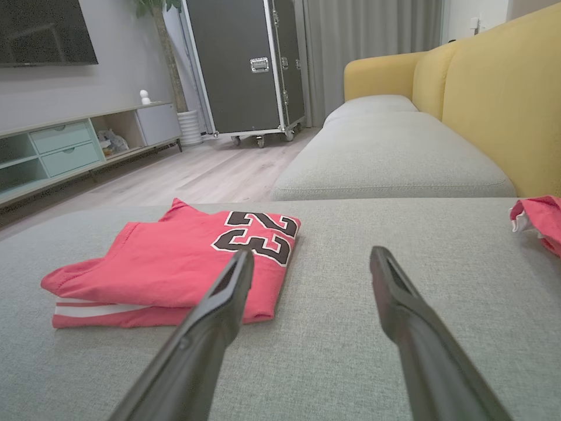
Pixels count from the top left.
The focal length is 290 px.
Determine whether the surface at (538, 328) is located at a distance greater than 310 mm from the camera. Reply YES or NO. NO
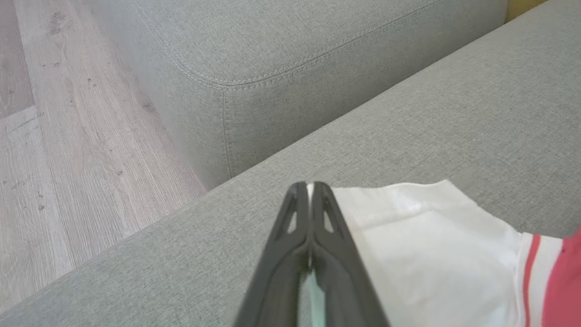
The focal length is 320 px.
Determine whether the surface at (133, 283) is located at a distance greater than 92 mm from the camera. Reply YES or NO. YES
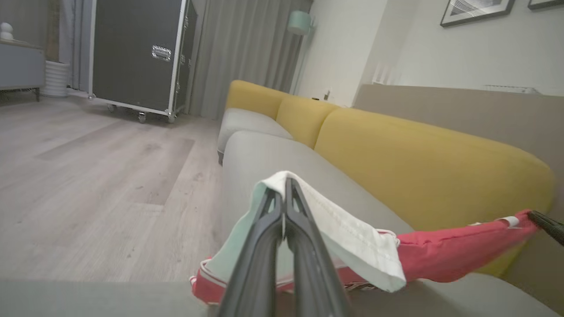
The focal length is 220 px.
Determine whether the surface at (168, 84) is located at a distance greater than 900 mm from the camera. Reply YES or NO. YES
